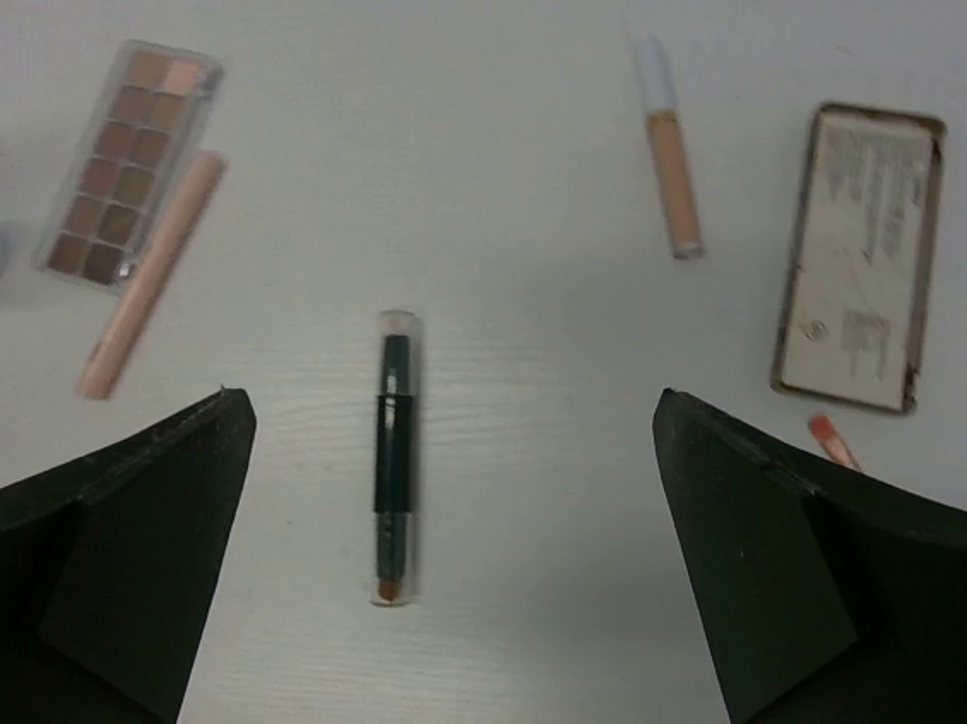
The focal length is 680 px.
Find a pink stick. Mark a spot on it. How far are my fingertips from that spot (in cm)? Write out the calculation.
Where the fingertips would meet: at (449, 405), depth ≈ 14.9 cm
Pink stick: at (153, 272), depth ≈ 32.0 cm
Forward = object depth − fingertip depth = 32.0 − 14.9 = 17.1 cm
Right of the fingertips ≈ -14.1 cm
Down from the fingertips ≈ -3.9 cm
Straight-line distance = √(forward² + right² + down²) = √(17.1² + (-14.1)² + (-3.9)²) = 22.5 cm
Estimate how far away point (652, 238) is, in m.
0.30
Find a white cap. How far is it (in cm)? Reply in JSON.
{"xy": [654, 77], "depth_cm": 30.6}
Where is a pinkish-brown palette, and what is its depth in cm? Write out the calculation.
Position in the image: (130, 163)
Edges: (83, 279), (177, 49)
Apparent size = √((177 − 83)² + (279 − 49)²) = 248 px
True size ≈ 12.8 cm
Depth = focal length × true size ÷ apparent size = 680 × 12.8 ÷ 248 = 35.1 cm
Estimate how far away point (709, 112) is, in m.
0.30
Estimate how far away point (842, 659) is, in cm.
7.6
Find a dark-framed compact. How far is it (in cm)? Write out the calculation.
Position in the image: (861, 259)
Edges: (793, 246), (931, 268)
Apparent size = √((931 − 793)² + (268 − 246)²) = 140 px
True size ≈ 5.3 cm
Depth = focal length × true size ÷ apparent size = 680 × 5.3 ÷ 140 = 25.7 cm
